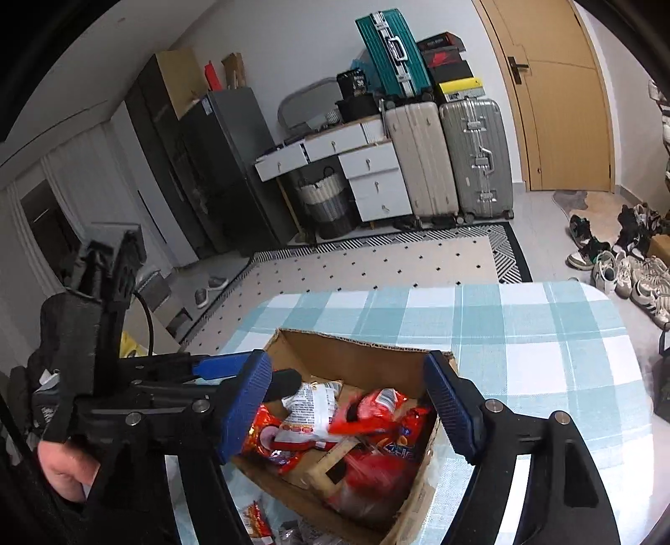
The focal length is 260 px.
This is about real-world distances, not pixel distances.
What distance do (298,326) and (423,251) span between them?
1191mm

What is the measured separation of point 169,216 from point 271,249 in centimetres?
165.2

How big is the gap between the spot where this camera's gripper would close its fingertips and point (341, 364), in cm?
18.0

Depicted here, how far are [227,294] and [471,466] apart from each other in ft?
6.765

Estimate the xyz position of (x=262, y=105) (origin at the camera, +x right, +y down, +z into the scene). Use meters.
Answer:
(-0.797, -1.733, 1.864)

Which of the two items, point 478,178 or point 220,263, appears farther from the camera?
point 220,263

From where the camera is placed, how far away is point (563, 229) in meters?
1.190

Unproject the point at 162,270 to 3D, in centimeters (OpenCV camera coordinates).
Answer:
(-265.6, -27.5, 299.9)

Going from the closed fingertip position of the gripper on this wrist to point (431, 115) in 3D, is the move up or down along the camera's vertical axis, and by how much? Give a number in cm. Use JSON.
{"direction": "up", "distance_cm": 109.5}

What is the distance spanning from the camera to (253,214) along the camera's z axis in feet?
6.944

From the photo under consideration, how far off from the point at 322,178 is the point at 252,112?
3.324ft

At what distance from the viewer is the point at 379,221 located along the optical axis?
6.582 feet

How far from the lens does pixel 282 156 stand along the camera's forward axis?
172.1cm

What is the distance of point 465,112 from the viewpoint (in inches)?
45.11

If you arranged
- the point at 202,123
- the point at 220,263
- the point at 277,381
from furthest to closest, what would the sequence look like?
1. the point at 220,263
2. the point at 202,123
3. the point at 277,381

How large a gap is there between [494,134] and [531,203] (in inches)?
27.71

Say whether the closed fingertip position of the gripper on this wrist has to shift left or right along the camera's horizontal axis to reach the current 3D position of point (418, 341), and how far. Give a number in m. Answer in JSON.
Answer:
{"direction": "right", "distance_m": 0.108}

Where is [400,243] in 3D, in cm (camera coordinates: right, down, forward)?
(35.8, -30.5, 166.6)

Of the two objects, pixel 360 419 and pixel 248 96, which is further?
pixel 248 96

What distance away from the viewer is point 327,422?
23.5 cm

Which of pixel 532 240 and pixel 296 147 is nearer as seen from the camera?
pixel 532 240

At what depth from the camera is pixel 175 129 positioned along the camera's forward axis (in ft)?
5.861

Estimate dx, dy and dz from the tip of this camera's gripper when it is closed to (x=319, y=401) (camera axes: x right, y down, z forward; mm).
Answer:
(-30, 81, 120)

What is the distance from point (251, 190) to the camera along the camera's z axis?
195.6cm

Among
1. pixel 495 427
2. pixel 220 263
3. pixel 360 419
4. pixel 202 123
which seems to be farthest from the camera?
pixel 220 263

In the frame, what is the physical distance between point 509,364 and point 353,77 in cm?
181.9

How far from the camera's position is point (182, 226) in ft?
8.683
